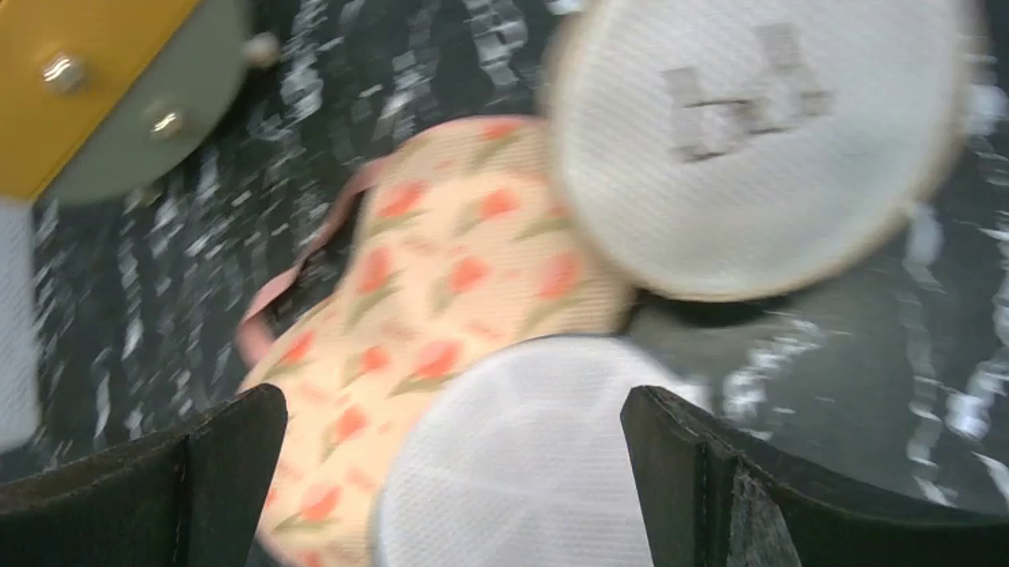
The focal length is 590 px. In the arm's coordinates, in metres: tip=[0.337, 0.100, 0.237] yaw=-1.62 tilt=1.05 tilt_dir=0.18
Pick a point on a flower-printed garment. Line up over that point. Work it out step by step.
Flower-printed garment: at (474, 277)
Going straight down, the gripper lands at: (568, 400)
Offset right in the image ≈ -0.062 m
Offset up in the image ≈ 0.071 m
Image right, in the arm's axes = (cos(yaw), sin(yaw)) = (cos(-1.62), sin(-1.62)) = (-0.049, -0.999)
Image up, in the arm's axes = (-sin(yaw), cos(yaw)) = (0.999, -0.049)
Move = offset right × image right + offset up × image up = -0.062 × (-0.049, -0.999) + 0.071 × (0.999, -0.049) = (0.074, 0.058) m
New position = tip + move = (0.337, 0.100) + (0.074, 0.058) = (0.411, 0.158) m
Length of the move = √(0.074² + 0.058²) = 0.094 m
Already lined up (within 0.02 m)? 0.094 ≥ 0.02, so no
